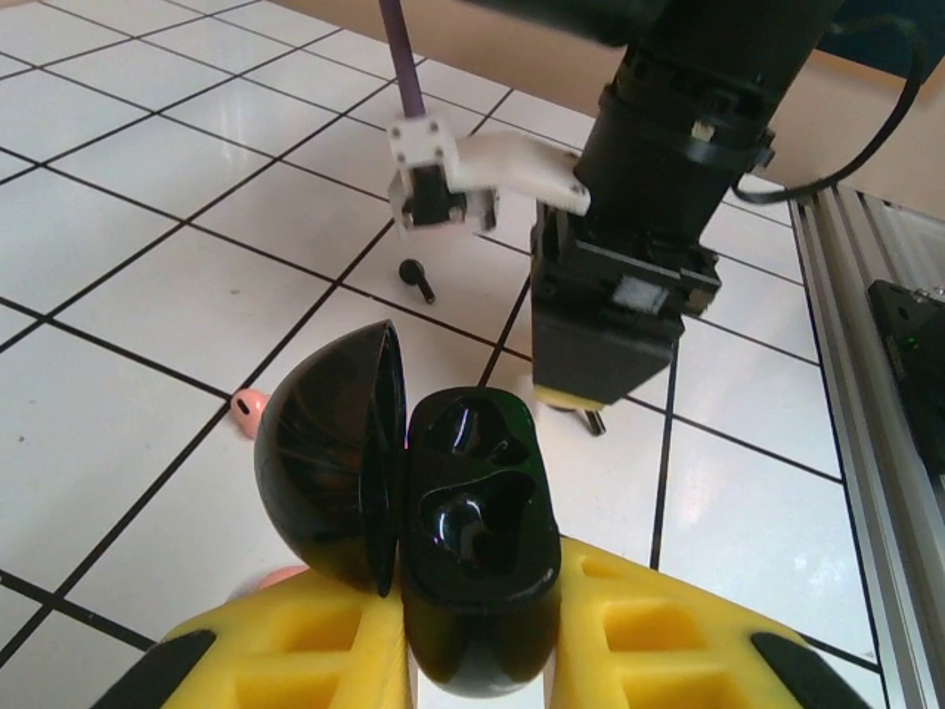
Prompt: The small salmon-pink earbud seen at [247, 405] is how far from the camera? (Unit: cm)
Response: 24.9cm

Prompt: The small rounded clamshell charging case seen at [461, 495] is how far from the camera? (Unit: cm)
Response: 8.0cm

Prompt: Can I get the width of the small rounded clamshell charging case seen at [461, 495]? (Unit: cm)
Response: 4.5cm

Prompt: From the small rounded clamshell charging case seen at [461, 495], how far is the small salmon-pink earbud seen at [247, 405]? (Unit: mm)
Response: 193mm

